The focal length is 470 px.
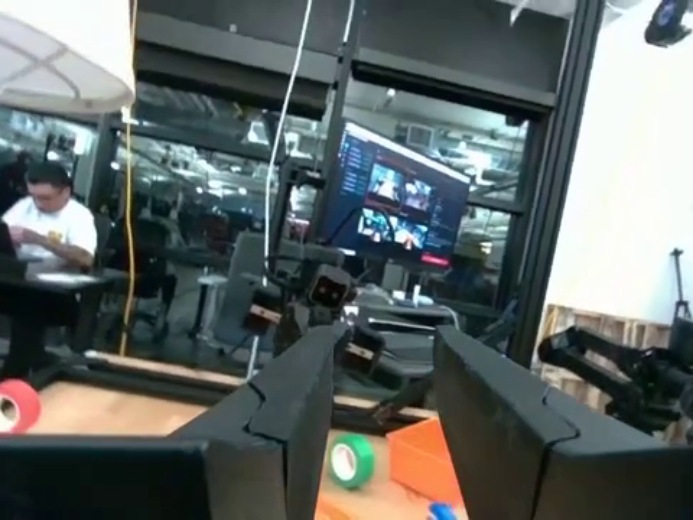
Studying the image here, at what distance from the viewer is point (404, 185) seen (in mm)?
1477

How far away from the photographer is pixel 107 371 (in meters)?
0.77

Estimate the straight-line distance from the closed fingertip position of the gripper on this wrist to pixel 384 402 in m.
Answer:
0.71

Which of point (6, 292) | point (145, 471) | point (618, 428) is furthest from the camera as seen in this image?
point (6, 292)

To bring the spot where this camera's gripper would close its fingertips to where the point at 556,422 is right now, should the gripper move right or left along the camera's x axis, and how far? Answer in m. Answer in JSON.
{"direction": "right", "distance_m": 0.020}

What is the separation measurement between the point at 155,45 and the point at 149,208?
1.88m

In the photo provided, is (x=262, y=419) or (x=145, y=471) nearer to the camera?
(x=145, y=471)

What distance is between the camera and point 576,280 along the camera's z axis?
3056 mm

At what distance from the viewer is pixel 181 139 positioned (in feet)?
11.21

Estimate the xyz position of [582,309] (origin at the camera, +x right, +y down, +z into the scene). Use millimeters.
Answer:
(1535, 325, 3055)

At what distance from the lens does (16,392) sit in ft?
1.72

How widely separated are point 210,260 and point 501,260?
6.721ft

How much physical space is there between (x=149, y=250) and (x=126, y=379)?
2.85 meters

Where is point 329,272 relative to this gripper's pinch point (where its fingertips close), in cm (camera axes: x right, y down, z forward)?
(-3.1, -0.4, 51.5)

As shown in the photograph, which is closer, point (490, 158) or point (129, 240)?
point (490, 158)

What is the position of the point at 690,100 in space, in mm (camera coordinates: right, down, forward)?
(2084, -966, 2852)

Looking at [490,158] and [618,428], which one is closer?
[618,428]

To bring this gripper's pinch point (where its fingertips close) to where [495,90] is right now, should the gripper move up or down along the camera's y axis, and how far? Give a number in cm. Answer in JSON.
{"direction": "up", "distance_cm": 71.8}

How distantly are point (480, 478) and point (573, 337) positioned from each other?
1.02 meters

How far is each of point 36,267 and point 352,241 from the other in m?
1.54

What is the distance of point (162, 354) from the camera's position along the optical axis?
3223 mm

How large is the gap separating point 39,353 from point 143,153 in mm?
1710

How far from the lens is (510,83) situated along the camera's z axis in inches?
76.59

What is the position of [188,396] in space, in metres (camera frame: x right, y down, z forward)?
(-0.256, 0.221, 0.746)

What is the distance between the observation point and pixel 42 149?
10.639 ft

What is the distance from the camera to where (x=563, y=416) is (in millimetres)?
65

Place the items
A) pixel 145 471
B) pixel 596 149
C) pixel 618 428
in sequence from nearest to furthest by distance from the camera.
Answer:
pixel 145 471 < pixel 618 428 < pixel 596 149
